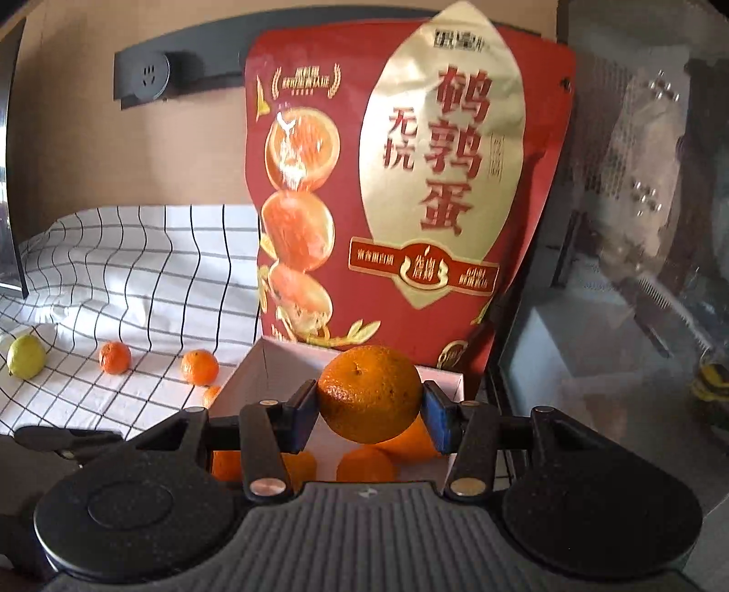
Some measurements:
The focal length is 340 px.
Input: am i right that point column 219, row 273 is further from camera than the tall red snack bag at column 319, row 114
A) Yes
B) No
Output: A) Yes
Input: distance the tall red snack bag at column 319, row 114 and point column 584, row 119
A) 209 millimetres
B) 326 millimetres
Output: A) 209 millimetres
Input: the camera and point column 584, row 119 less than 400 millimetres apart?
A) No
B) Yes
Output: B) Yes
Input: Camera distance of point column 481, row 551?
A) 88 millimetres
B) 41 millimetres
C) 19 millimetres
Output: B) 41 millimetres
